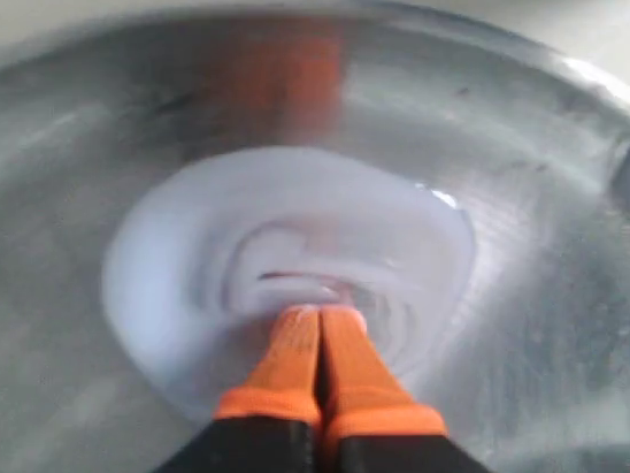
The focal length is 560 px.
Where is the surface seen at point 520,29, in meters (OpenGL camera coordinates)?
(0.041, 0.041, -0.111)

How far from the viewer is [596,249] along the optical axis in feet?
0.415

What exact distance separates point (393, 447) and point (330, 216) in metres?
0.053

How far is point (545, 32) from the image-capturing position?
0.112 meters

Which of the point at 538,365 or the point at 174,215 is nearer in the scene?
the point at 174,215

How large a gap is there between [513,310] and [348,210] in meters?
0.046

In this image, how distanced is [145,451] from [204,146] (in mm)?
69

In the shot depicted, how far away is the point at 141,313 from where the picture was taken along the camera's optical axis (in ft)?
0.377

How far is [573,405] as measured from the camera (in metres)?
0.141

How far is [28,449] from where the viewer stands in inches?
4.83

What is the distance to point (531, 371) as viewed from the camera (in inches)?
5.38

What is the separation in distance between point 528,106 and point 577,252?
0.122 ft

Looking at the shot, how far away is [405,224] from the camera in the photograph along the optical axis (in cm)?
11.9

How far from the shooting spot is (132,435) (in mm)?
126

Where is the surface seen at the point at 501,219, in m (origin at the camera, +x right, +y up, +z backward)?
(0.040, 0.004, -0.122)

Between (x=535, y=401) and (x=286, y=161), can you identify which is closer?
(x=286, y=161)

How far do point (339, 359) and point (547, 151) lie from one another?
0.062m

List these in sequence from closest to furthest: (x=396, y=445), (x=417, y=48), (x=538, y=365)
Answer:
(x=396, y=445) < (x=417, y=48) < (x=538, y=365)

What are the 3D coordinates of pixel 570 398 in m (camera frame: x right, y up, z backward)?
(0.062, -0.039, -0.141)

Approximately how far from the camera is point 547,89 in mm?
108

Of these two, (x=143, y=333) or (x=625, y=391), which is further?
(x=625, y=391)

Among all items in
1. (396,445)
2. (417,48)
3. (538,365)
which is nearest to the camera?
(396,445)

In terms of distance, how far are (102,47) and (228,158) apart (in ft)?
0.095
